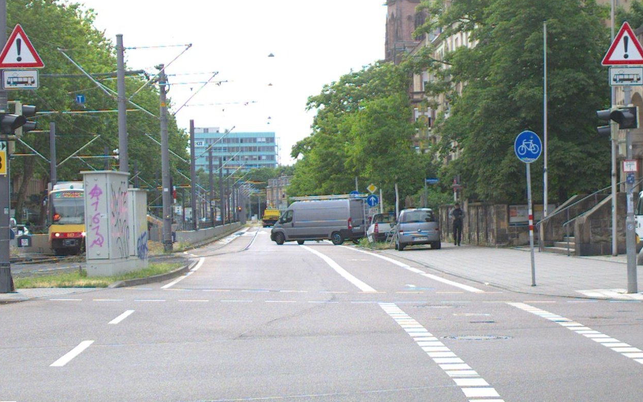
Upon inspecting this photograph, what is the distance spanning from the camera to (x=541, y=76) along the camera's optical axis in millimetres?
66435

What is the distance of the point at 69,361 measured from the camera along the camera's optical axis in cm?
1692

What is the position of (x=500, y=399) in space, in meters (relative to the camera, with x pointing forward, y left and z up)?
(13.13, -1.34, -1.48)

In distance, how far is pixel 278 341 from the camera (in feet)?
62.4

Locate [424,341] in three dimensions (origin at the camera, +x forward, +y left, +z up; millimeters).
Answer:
(18858, -1112, -1498)

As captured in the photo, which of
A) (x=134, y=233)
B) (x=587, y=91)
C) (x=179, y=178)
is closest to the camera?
(x=134, y=233)

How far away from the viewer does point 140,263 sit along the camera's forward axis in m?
35.3

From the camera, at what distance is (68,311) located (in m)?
24.9

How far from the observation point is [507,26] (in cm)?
6946

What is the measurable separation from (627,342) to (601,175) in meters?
48.0

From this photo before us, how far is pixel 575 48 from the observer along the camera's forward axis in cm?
6709

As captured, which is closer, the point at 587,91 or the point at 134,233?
the point at 134,233

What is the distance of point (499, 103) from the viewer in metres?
65.6

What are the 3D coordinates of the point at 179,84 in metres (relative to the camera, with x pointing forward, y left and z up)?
(59.74, 4.83, 3.94)

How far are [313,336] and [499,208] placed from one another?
2036 inches

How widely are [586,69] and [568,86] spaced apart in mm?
955

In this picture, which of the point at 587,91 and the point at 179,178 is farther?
the point at 179,178

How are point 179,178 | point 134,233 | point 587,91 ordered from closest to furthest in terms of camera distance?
1. point 134,233
2. point 587,91
3. point 179,178

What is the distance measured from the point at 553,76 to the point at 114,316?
4409 centimetres

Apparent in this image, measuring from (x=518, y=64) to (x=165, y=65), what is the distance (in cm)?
1428

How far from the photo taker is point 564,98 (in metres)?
65.2

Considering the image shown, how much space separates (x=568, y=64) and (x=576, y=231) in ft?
34.8
